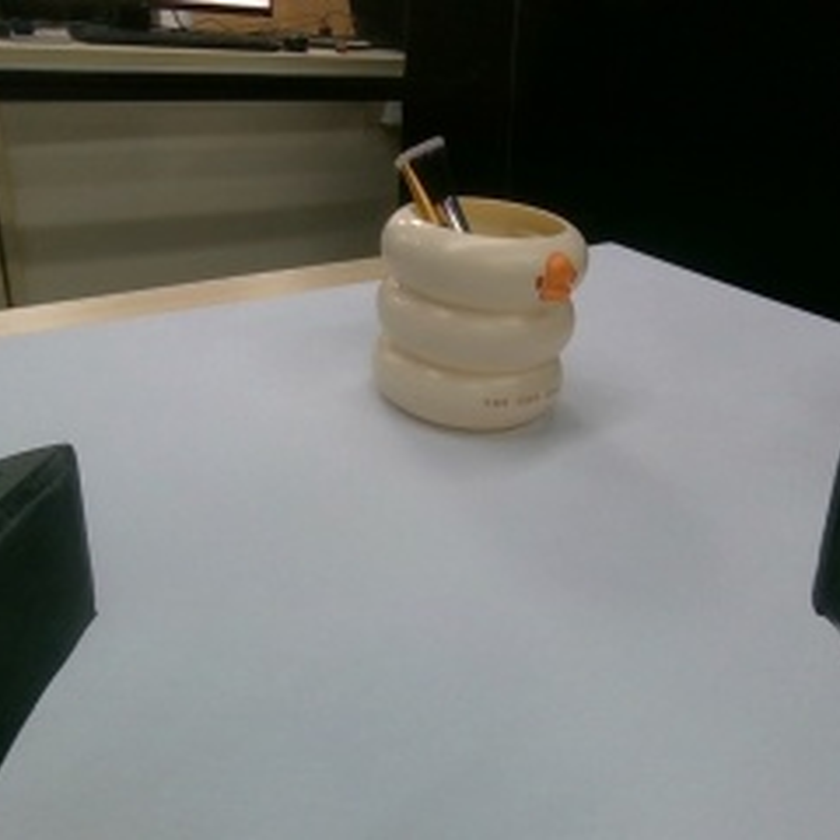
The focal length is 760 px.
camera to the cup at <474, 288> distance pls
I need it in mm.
342 mm.

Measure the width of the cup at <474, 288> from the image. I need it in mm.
93 mm.

